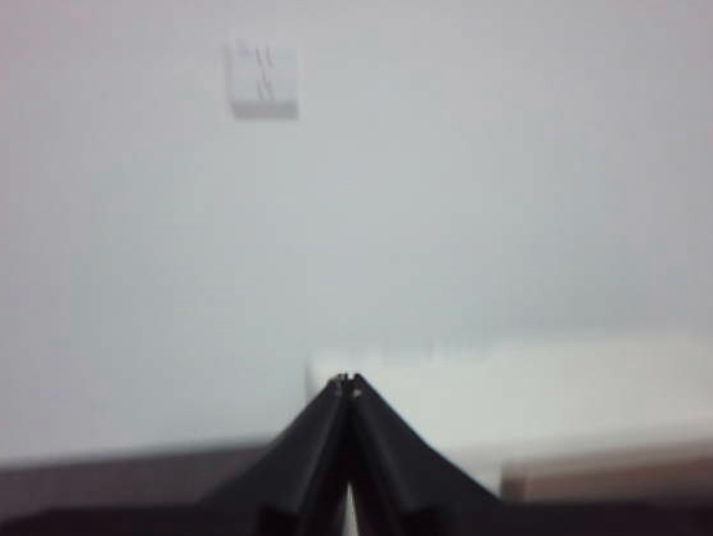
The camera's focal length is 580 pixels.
[request] Let me know the depth of pixel x=297, y=496. Measure in centimeters. Round it.
[reply] Approx. 8 cm
[request] What's the camera depth reading for pixel x=337, y=17 in centimeters? Round it.
[reply] Approx. 73 cm
[request] Is pixel x=668, y=62 nearer than 30 cm to the camera or not? Return a boolean.
[reply] False
[request] From this vantage point, how far off is pixel x=258, y=39 in centimeters? Round it.
[reply] Approx. 72 cm
[request] Estimate the camera's range to pixel x=344, y=157. Measure in centimeters. Round it.
[reply] Approx. 77 cm
